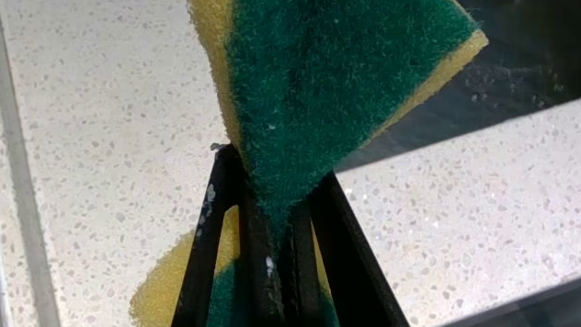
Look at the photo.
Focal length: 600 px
### depth from camera for the desk near <105, 75>
A: 22.3 cm B: 38.0 cm
B

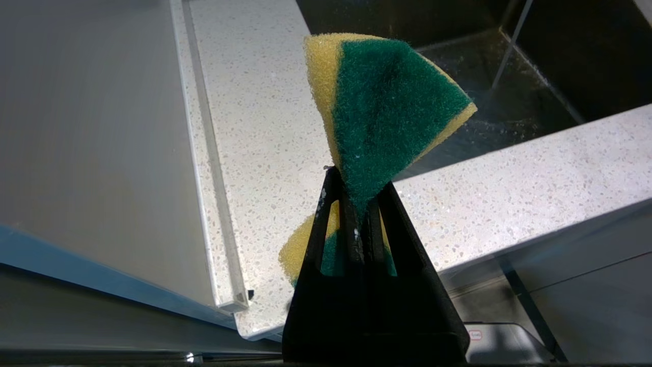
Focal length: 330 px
### depth from camera for the speckled countertop near <265, 127>
A: 39.0 cm B: 64.7 cm
A

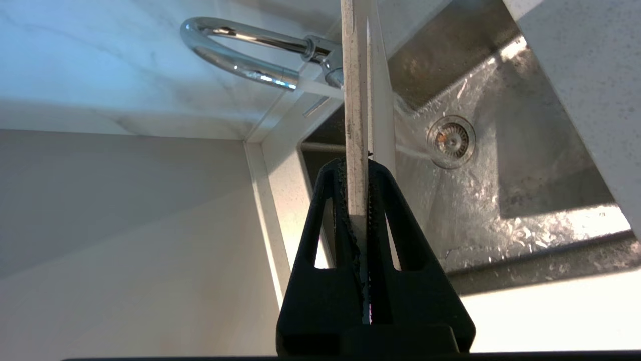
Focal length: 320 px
### depth from camera for the faucet near <236, 63>
A: 60.7 cm B: 33.9 cm C: 19.0 cm D: 108.5 cm
B

